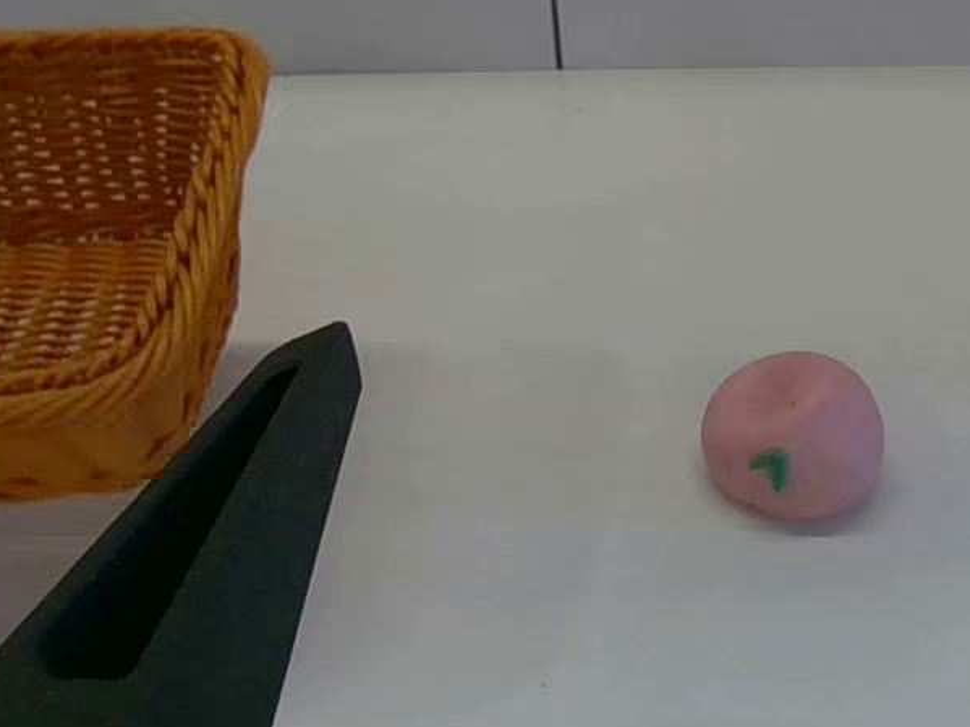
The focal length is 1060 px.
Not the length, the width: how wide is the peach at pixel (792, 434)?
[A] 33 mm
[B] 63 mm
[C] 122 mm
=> [B] 63 mm
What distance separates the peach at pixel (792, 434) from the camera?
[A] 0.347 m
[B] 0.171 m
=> [A] 0.347 m
